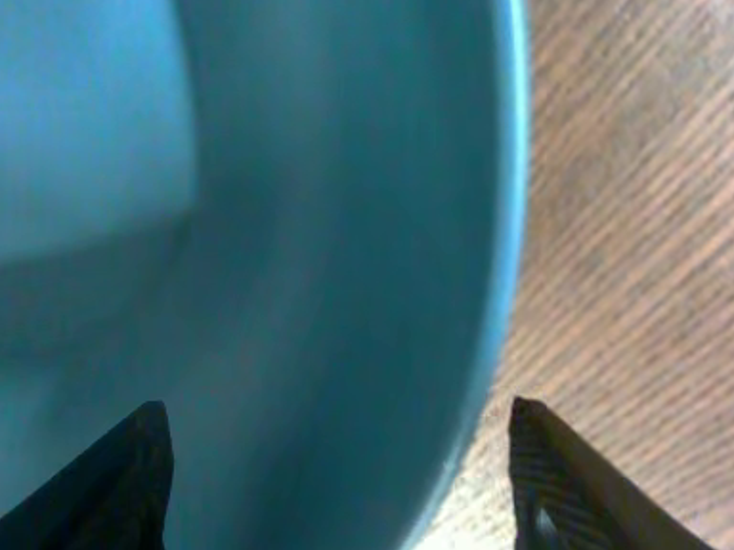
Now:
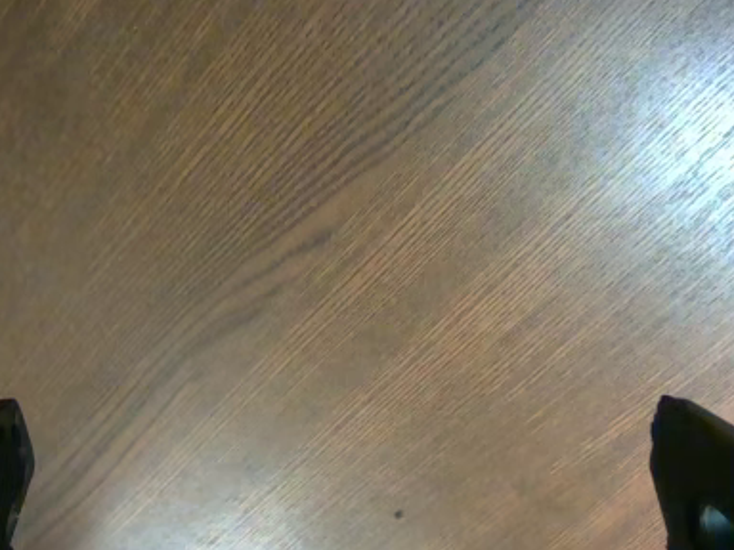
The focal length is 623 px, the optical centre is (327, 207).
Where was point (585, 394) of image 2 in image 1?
out of view
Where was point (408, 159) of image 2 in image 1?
out of view
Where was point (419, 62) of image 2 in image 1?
out of view
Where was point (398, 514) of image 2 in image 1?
out of view
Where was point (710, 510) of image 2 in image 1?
on the gripper
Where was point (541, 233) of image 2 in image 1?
out of view
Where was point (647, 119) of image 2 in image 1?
out of view
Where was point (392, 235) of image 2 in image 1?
out of view
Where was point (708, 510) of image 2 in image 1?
on the gripper
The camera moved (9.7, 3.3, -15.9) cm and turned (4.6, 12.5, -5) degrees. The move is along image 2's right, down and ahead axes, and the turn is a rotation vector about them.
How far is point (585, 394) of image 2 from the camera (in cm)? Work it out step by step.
Match in image 1: out of view, so can't triangulate
Estimated depth ≈ 30.8 cm
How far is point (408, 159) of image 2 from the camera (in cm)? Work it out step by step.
Match in image 1: out of view, so can't triangulate
Estimated depth ≈ 26.4 cm
